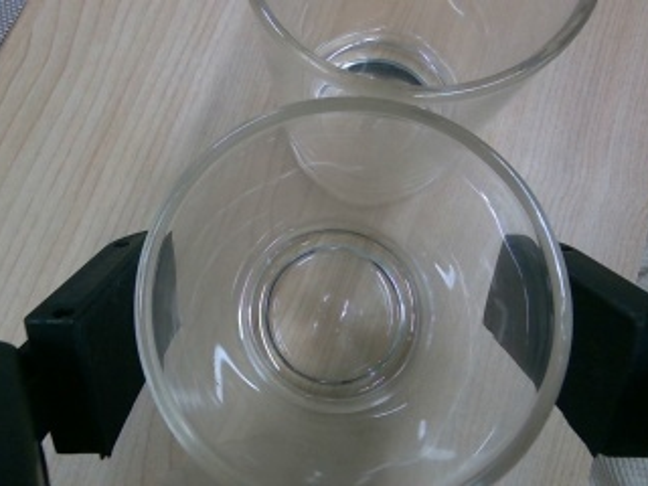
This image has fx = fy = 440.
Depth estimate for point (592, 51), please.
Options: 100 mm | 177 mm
177 mm
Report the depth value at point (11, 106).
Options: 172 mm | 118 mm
172 mm
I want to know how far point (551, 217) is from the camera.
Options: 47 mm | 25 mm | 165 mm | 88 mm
165 mm
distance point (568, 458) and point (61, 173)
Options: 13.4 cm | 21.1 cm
21.1 cm
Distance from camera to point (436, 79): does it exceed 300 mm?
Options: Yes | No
No
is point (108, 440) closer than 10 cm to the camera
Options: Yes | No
Yes
